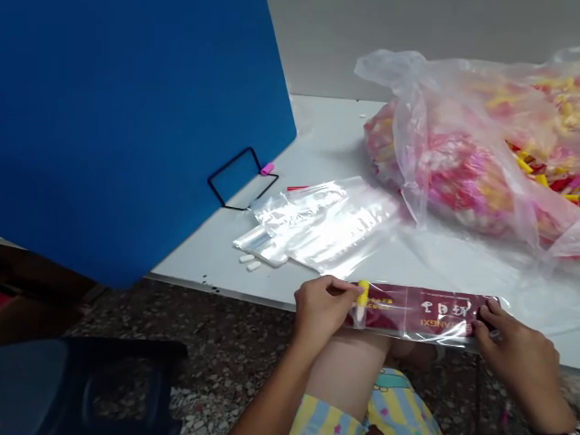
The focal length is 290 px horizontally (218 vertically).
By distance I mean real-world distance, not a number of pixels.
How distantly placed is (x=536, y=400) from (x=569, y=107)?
2.142 feet

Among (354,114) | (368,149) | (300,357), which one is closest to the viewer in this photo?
(300,357)

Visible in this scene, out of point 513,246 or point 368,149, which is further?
point 368,149

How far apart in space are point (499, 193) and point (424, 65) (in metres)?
0.33

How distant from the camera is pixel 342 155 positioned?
72.8cm

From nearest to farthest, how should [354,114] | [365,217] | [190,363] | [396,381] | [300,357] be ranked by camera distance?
[300,357]
[396,381]
[365,217]
[354,114]
[190,363]

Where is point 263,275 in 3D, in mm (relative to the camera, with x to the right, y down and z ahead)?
(-38, 118, 452)

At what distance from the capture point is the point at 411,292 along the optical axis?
1.187ft

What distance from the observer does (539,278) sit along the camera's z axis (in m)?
0.34

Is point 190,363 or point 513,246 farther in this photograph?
point 190,363

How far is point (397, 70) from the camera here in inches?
18.97

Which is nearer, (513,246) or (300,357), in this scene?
(300,357)

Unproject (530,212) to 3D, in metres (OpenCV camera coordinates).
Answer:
(0.341, -0.011, 0.356)

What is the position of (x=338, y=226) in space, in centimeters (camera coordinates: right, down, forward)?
(8.3, 2.1, 48.8)

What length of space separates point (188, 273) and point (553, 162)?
0.66 m

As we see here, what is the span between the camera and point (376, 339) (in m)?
0.39

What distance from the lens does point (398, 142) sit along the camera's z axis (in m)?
0.47

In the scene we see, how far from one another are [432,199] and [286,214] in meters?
0.25

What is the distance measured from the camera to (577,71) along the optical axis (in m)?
0.53

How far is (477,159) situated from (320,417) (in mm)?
511

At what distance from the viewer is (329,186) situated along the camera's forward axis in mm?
560

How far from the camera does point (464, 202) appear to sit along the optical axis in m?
0.42

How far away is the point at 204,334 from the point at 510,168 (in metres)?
1.11
